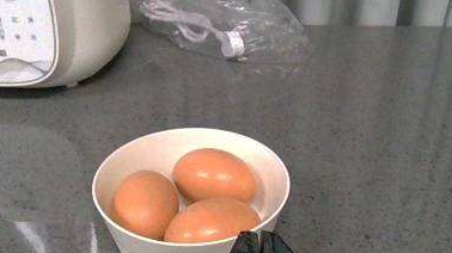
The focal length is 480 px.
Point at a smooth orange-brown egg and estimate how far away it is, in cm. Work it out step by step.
Pixel: (208, 173)
Edges: (173, 174), (252, 174)
Size in the image = 252 - 173 = 79 px
Actual size ≈ 5.3 cm
Distance = focal length × actual size / size in the image = 480 × 5.3 / 79 = 32.2 cm
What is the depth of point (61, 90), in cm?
51.7
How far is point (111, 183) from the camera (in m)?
0.301
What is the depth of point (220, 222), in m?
0.260
